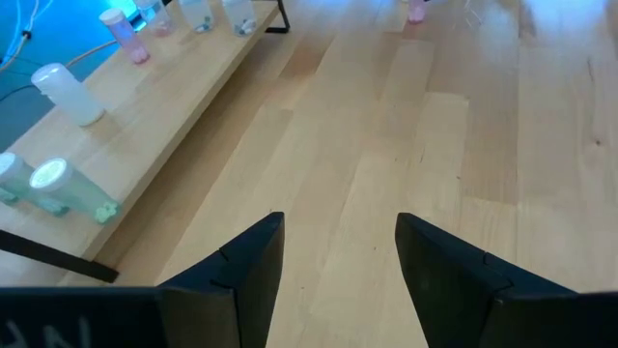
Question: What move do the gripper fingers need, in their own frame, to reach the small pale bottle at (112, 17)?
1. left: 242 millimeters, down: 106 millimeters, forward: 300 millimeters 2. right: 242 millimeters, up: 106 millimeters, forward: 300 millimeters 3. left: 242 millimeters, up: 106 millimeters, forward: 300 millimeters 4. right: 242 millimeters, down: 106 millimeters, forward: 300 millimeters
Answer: 3.

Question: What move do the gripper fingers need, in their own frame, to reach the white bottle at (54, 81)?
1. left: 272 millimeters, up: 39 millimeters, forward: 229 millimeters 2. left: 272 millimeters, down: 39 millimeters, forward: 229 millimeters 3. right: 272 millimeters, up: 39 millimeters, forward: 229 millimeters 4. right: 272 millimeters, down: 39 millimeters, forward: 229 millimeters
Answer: 1.

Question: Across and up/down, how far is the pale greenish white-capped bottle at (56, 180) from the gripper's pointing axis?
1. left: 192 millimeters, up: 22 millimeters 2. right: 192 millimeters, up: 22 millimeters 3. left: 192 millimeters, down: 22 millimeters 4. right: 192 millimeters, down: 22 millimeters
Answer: 3.

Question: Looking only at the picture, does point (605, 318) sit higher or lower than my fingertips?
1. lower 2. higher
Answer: 1.

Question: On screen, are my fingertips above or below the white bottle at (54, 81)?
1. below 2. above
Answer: 1.

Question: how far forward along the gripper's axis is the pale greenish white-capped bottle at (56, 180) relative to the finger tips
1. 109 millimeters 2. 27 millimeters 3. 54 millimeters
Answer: 1.

